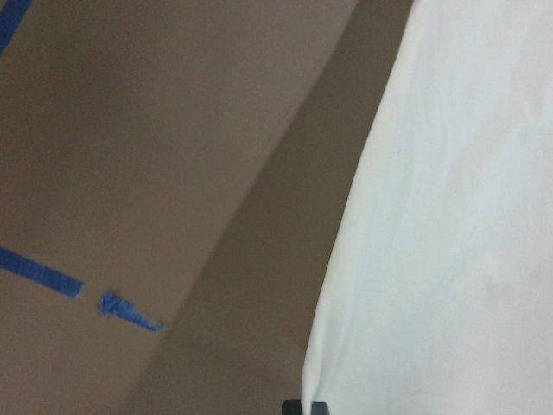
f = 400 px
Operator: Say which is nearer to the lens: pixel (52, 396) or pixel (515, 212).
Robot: pixel (52, 396)
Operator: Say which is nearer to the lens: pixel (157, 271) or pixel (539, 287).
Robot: pixel (157, 271)
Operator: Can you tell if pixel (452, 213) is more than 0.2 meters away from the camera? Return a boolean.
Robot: true
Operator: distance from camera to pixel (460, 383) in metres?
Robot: 0.253 meters
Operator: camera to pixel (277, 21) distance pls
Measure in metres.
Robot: 0.224 meters
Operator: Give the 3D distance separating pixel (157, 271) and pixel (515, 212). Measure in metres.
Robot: 0.223 meters
